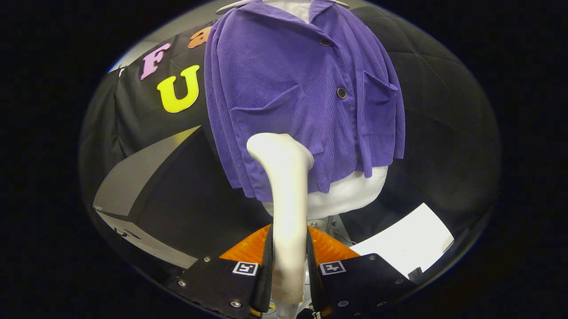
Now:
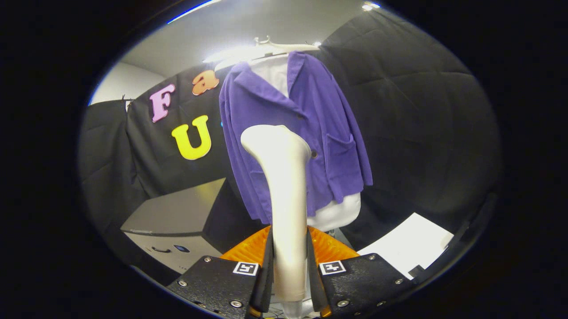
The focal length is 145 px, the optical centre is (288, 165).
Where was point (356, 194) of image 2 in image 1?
[384, 167]
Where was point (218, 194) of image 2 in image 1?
[177, 148]
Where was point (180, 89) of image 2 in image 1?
[175, 45]
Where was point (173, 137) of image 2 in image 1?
[158, 90]
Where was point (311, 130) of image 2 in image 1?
[341, 61]
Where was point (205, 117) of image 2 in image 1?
[196, 66]
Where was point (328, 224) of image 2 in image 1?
[339, 206]
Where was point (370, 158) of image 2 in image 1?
hidden
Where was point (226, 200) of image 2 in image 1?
[193, 159]
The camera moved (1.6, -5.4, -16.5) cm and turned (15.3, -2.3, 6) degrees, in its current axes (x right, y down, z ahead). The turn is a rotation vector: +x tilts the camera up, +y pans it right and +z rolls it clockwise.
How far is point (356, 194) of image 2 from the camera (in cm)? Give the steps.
Same point in image 1: (384, 167)
Lens distortion: too large to triangulate
Depth by eye ≈ 44.1 cm
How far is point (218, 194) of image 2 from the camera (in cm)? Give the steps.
Same point in image 1: (177, 148)
Lens distortion: too large to triangulate
Depth by eye ≈ 36.4 cm
